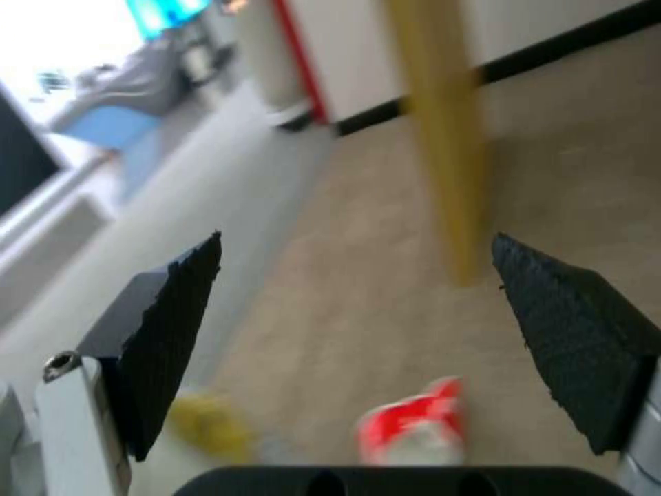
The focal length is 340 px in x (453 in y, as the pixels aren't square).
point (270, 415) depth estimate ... 0.601 m
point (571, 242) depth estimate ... 0.522 m
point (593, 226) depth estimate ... 0.519 m
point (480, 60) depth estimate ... 1.003 m
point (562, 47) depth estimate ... 0.886 m
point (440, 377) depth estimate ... 0.494 m
